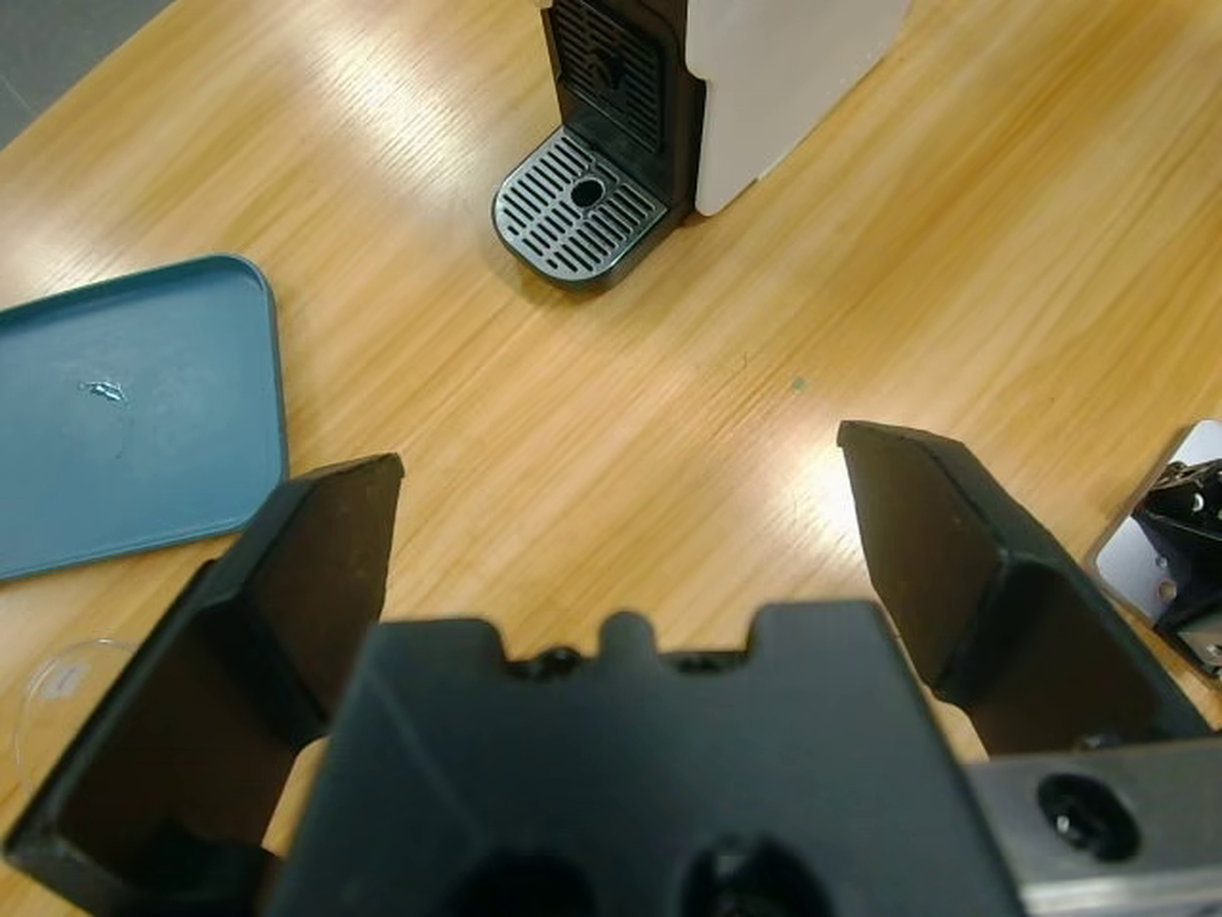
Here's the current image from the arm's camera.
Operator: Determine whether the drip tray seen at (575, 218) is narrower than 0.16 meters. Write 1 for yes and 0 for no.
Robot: 1
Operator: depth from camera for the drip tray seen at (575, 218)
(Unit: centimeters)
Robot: 31.3 centimeters.
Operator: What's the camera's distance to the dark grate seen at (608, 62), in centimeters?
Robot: 25.6 centimeters.
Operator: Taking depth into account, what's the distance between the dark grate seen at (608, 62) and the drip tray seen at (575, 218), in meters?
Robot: 0.075 meters.
